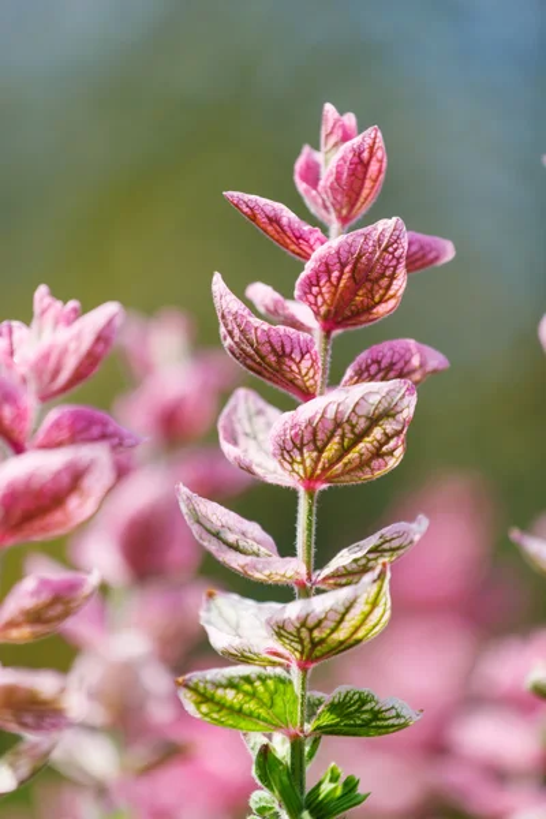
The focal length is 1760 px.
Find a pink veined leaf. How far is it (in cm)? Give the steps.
Pixel: (346, 434)
Edges: (279, 462), (414, 406)
Size in the image = √((414 - 279)² + (462 - 406)²) = 146 px
Actual size ≈ 2.8 cm
Distance from the camera = focal length × actual size / size in the image = 1760 × 2.8 / 146 = 33.8 cm
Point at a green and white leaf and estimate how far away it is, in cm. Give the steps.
Pixel: (333, 620)
Edges: (279, 643), (389, 595)
Size in the image = √((389 - 279)² + (643 - 595)²) = 120 px
Actual size ≈ 2.2 cm
Distance from the camera = focal length × actual size / size in the image = 1760 × 2.2 / 120 = 32.3 cm
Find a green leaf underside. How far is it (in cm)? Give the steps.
Pixel: (242, 699)
Edges: (179, 690), (296, 706)
Size in the image = √((296 - 179)² + (706 - 690)²) = 118 px
Actual size ≈ 2.2 cm
Distance from the camera = focal length × actual size / size in the image = 1760 × 2.2 / 118 = 32.8 cm
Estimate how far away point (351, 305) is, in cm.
34.7
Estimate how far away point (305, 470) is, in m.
0.345
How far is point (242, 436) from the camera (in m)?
0.378
